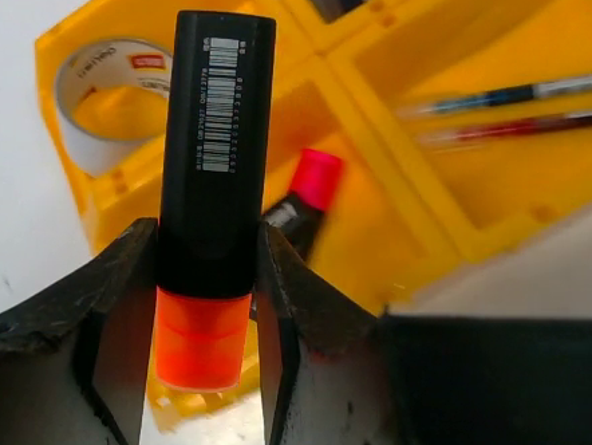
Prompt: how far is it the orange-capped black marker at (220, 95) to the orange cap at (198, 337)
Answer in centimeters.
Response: I'd say 6.0 centimeters.

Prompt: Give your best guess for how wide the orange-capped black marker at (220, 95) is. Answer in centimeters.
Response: 2.5 centimeters

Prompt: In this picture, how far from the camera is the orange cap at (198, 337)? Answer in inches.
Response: I'd estimate 5.2 inches.

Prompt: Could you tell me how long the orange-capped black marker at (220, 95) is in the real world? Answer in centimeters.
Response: Around 9.4 centimeters long.

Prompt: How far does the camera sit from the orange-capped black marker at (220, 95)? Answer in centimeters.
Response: 12.5 centimeters.

